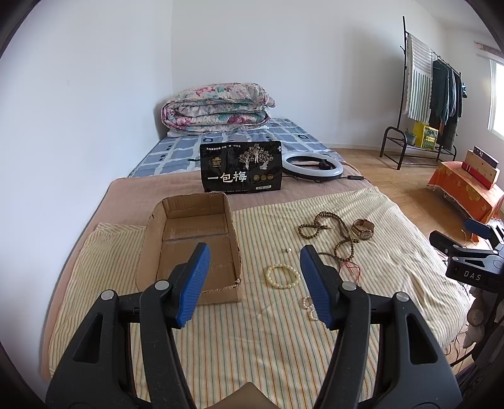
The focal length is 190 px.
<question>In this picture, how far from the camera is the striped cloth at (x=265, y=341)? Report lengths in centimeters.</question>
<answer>23.6 centimetres</answer>
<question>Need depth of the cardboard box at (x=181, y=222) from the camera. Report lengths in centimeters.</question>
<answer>45.7 centimetres</answer>
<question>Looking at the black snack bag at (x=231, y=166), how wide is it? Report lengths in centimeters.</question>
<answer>14.8 centimetres</answer>
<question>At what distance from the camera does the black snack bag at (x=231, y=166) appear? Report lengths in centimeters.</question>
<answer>54.7 centimetres</answer>
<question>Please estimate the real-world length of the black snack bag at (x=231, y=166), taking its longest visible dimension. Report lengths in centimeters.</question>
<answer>23.4 centimetres</answer>
